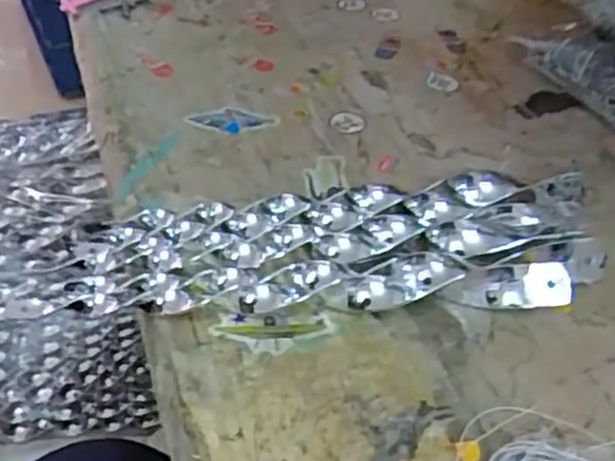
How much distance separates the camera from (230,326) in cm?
38.5

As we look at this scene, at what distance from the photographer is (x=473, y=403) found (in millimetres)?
353

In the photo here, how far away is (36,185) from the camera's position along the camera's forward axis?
3.001 ft

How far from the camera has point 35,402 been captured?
0.728m

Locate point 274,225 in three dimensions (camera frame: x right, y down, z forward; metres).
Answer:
(-0.019, -0.003, 0.427)

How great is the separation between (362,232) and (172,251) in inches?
4.28

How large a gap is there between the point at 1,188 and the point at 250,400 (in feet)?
2.162

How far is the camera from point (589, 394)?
364 millimetres

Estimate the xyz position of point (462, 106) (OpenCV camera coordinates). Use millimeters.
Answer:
(118, -95, 560)

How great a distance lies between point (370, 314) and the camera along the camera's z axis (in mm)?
390

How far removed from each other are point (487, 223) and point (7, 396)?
53.0 centimetres

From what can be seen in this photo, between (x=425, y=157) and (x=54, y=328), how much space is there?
0.458m

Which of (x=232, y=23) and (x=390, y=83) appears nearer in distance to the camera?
(x=390, y=83)

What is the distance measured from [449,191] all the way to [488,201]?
2.5cm

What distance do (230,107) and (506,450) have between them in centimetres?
31.8

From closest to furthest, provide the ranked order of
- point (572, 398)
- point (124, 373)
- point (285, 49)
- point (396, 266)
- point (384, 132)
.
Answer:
1. point (572, 398)
2. point (396, 266)
3. point (384, 132)
4. point (285, 49)
5. point (124, 373)

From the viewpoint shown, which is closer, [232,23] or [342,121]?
[342,121]

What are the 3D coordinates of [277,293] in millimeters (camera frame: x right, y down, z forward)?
(-16, 34, 391)

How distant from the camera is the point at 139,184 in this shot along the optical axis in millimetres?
465

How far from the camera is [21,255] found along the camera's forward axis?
0.797m

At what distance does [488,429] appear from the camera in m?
0.344

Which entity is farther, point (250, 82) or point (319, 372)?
point (250, 82)

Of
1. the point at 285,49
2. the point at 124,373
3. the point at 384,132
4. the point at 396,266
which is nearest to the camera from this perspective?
the point at 396,266
